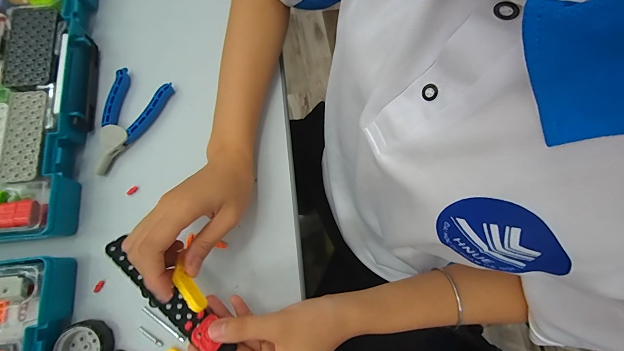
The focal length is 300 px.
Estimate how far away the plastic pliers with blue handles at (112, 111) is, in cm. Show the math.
Edge pixels: (129, 74), (95, 172)
Actual size ≈ 12.3 cm
Size in the image = √((129 - 95)² + (172 - 74)²) = 104 px
Depth = focal length · actual size / size in the image = 300 · 12.3 / 104 = 35.5 cm
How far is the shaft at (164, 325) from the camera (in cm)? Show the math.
Edge pixels: (143, 307), (185, 341)
Actual size ≈ 5.6 cm
Size in the image = √((185 - 143)² + (341 - 307)²) = 54 px
Depth = focal length · actual size / size in the image = 300 · 5.6 / 54 = 31.1 cm
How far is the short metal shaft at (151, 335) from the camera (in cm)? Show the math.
Edge pixels: (138, 328), (163, 346)
Actual size ≈ 3.1 cm
Size in the image = √((163 - 138)² + (346 - 328)²) = 31 px
Depth = focal length · actual size / size in the image = 300 · 3.1 / 31 = 30.0 cm
